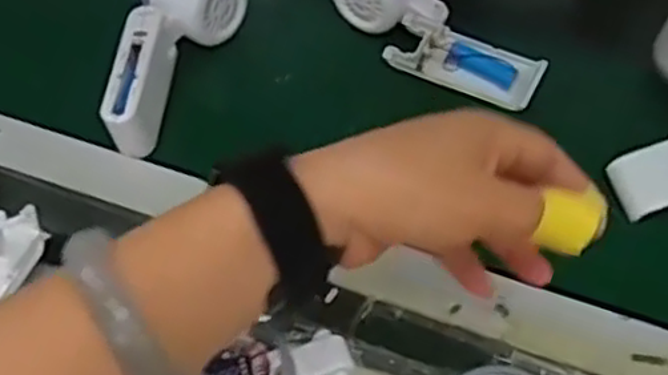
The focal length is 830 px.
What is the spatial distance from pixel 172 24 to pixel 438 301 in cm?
28.1

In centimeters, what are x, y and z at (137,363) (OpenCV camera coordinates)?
(-6.8, 6.2, 28.9)

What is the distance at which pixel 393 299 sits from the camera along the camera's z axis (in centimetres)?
46.3

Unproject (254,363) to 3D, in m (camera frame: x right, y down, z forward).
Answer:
(-0.036, 0.082, 0.382)

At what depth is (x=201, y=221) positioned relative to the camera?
29.7cm

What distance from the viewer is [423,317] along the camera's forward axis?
456 mm

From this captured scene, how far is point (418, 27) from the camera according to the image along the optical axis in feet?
1.931

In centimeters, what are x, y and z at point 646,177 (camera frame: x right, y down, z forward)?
(18.8, -0.6, 49.2)

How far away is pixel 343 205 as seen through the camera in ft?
1.004

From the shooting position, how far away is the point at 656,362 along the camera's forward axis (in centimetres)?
42.7

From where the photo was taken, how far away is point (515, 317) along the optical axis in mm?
451

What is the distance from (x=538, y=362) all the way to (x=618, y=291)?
0.202m

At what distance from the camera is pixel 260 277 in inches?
11.97

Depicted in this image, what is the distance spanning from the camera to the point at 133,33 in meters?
0.568
